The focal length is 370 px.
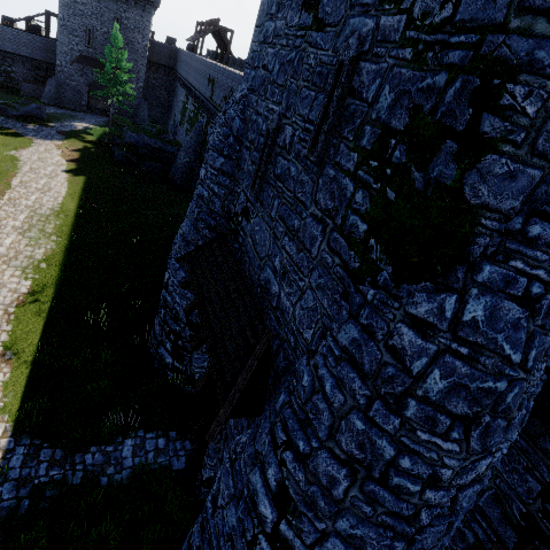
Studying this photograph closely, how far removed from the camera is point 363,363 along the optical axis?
16.2 feet

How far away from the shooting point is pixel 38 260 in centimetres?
1681

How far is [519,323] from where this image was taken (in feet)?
13.0

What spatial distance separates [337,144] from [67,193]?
23.1m

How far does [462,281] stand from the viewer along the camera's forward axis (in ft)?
13.5

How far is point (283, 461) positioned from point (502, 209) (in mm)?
4749

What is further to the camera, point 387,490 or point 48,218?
point 48,218

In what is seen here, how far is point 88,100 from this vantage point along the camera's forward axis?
44944 millimetres

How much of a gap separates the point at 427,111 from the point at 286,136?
397cm

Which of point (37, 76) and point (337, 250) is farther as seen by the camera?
point (37, 76)

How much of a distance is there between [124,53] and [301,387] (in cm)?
4284

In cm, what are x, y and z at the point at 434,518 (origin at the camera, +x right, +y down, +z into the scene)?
(205, 310, 511)

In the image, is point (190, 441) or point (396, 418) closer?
point (396, 418)

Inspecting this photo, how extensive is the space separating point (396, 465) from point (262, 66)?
30.8ft

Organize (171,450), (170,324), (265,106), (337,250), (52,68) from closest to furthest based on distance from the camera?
(337,250), (265,106), (171,450), (170,324), (52,68)

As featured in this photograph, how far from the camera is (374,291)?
194 inches

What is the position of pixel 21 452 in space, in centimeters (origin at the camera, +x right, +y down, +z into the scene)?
(-684, 474, 1020)

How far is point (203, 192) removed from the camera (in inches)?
457

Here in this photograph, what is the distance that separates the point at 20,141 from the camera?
28.5 meters

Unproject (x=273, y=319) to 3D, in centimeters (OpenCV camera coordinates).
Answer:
(-3, 90, 774)

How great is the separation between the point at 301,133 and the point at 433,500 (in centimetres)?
621

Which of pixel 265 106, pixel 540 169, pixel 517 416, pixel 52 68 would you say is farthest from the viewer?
pixel 52 68

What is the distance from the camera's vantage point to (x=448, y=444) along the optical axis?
4495 mm
